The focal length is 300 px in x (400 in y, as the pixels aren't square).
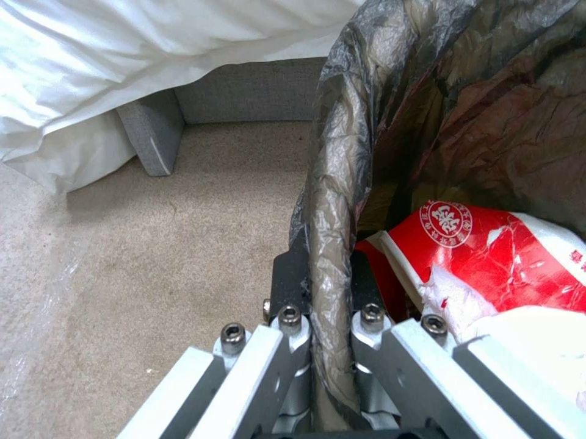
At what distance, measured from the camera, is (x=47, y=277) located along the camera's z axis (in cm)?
57.6

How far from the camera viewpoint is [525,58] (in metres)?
0.15

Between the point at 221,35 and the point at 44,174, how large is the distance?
0.45 m

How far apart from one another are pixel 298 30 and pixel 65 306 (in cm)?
54.9

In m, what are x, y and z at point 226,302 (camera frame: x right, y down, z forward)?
(-0.114, 0.104, 0.519)

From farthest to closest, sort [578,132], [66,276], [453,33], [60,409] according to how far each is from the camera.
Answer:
[66,276] > [60,409] > [578,132] > [453,33]

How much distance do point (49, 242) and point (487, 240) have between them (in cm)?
76.5

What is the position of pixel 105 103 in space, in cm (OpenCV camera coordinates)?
(-32.7, -15.7, 51.9)

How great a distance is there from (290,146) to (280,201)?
12.7cm

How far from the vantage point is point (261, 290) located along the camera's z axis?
0.53m

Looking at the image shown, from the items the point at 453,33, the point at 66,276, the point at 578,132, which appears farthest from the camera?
the point at 66,276

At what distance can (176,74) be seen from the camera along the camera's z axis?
51.3 cm

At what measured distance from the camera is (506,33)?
0.475 ft

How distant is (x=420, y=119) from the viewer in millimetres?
179

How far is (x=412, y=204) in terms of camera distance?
23.7cm

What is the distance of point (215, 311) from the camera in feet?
1.68

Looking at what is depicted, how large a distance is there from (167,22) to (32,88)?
0.775 ft

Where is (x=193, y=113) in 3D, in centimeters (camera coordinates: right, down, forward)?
(-24.3, -20.4, 73.8)

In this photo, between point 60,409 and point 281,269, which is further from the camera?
point 60,409

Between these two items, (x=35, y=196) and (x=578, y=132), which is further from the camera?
(x=35, y=196)

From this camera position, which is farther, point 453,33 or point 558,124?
point 558,124

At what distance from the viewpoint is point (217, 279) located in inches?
21.32

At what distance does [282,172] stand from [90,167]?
420mm
